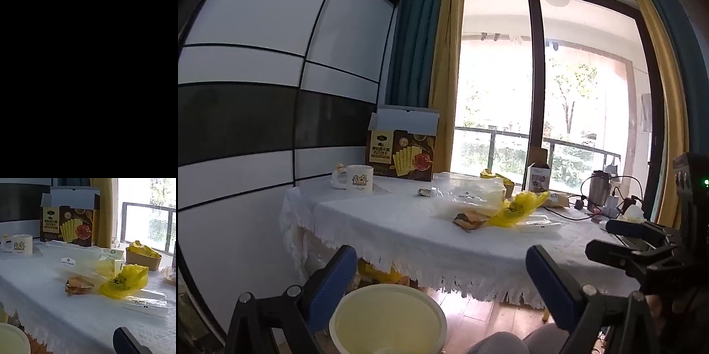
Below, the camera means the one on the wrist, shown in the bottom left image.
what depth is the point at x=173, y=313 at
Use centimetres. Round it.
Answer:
37 centimetres.
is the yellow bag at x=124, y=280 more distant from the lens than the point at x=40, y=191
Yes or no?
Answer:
No.
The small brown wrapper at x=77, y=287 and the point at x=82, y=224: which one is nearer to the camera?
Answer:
The small brown wrapper at x=77, y=287.
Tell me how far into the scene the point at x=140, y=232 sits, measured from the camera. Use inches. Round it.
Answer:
99 inches.
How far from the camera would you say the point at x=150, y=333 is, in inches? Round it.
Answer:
12 inches.
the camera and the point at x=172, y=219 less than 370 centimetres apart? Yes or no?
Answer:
Yes.
